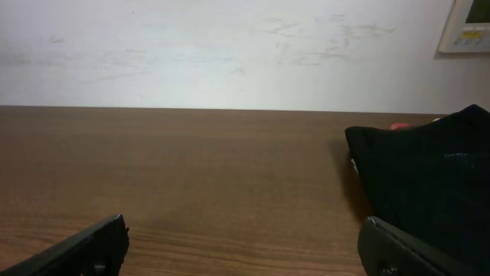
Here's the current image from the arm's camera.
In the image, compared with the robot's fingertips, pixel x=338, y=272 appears lower.
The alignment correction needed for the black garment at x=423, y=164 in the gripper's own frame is 265 mm right and 117 mm down.
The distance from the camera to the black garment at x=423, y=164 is 364 mm.
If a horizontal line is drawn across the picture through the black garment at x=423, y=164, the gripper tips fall below it.
